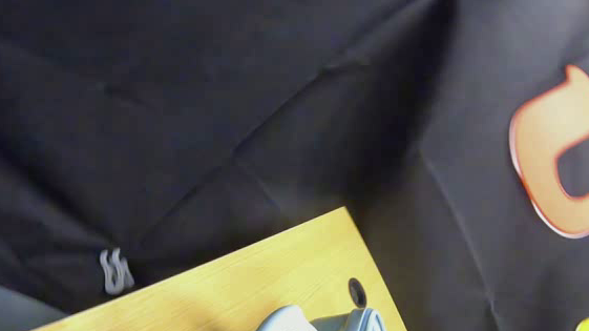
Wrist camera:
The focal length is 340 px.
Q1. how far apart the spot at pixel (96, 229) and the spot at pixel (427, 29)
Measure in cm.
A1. roughly 85.3 centimeters

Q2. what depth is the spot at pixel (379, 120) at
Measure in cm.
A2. roughly 61.8 centimeters

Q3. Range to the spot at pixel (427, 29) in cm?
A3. roughly 56.2 centimeters

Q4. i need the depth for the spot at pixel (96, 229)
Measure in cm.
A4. roughly 66.5 centimeters

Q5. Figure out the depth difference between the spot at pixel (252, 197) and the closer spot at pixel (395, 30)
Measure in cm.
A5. roughly 12.7 centimeters

